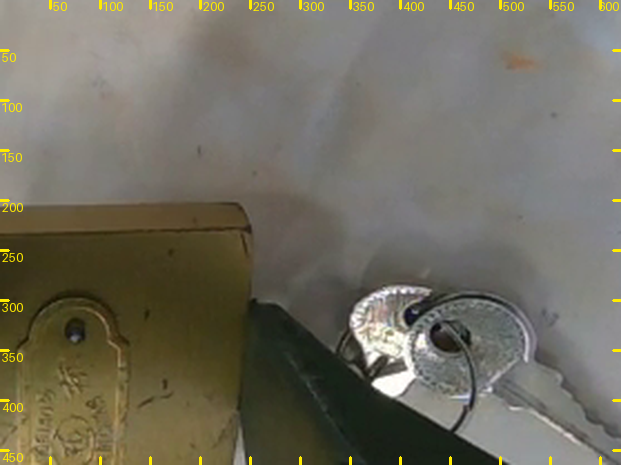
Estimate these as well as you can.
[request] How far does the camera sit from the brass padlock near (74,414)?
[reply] 140 millimetres
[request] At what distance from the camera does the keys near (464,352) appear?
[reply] 156 millimetres
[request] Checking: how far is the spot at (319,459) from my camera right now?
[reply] 104 millimetres
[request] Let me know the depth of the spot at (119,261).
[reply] 130 millimetres
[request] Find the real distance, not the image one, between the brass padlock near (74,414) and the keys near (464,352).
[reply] 60 millimetres
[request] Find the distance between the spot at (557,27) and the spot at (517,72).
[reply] 8 millimetres
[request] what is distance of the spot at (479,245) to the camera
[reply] 149 millimetres
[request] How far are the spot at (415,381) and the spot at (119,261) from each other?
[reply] 55 millimetres
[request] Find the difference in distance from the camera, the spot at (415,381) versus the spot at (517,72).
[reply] 24 millimetres
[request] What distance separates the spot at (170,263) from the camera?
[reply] 133 millimetres
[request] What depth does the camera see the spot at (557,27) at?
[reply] 133 millimetres
